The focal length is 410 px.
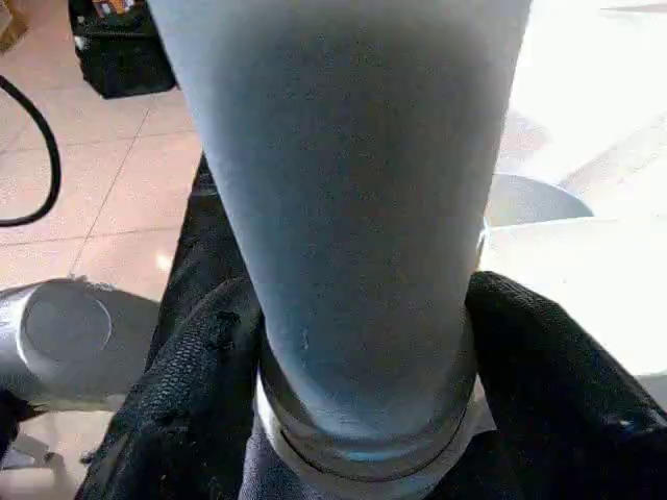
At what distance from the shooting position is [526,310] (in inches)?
3.13

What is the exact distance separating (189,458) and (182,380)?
1.3cm

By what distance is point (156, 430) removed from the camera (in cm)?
6.0

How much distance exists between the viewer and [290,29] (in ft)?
0.144

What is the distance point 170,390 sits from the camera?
0.218 feet

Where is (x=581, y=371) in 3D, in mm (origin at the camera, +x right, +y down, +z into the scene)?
(40, 19, 65)

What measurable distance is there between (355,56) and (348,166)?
1.3 cm

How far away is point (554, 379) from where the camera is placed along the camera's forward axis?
0.067m

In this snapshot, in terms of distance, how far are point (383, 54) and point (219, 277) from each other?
131 millimetres

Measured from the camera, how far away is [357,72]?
0.149ft

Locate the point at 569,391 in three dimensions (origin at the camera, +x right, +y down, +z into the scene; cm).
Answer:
(3.7, 2.2, 6.4)

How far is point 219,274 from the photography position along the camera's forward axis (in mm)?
163

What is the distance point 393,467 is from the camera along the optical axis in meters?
0.095
